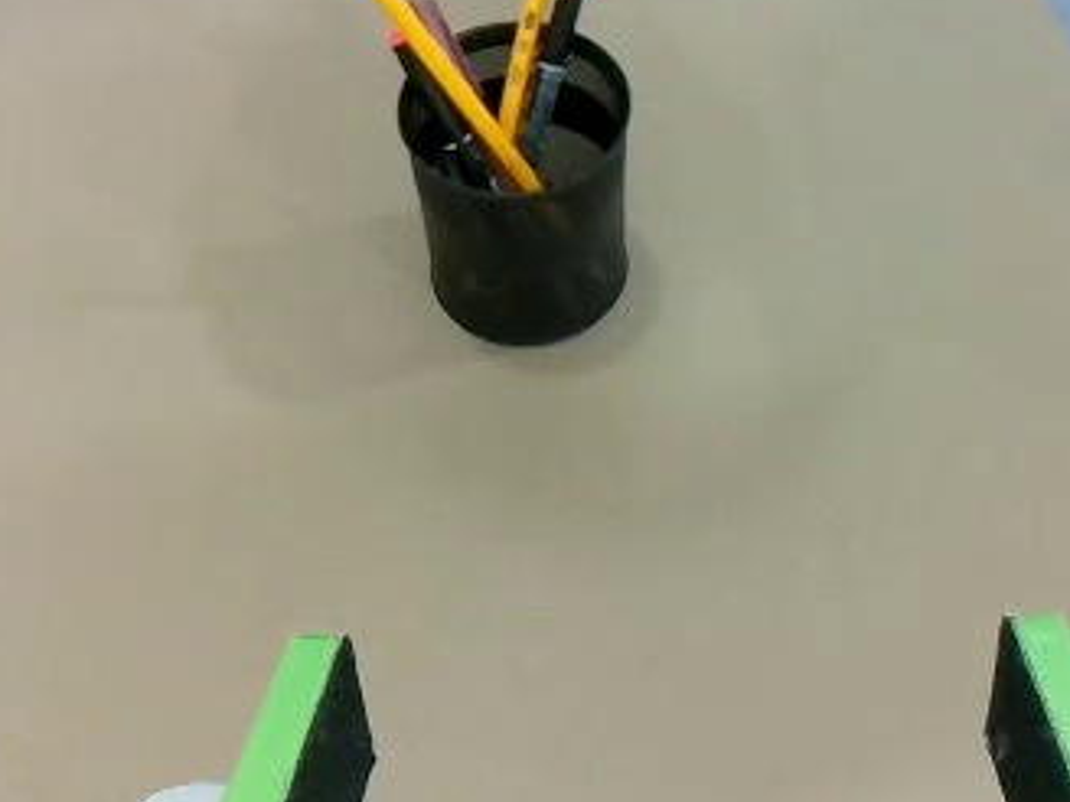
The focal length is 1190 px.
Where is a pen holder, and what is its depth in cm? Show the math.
Location: (533, 265)
Opposite edges: (424, 219), (625, 176)
Apparent span = sqrt((625 - 424)^2 + (219 - 176)^2) = 206 px
Physical span: about 7.5 cm
Depth = focal length * physical span / apparent span = 1190 * 7.5 / 206 = 43.3 cm
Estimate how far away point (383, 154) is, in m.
0.521
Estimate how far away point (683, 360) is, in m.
0.471
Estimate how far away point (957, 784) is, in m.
0.384
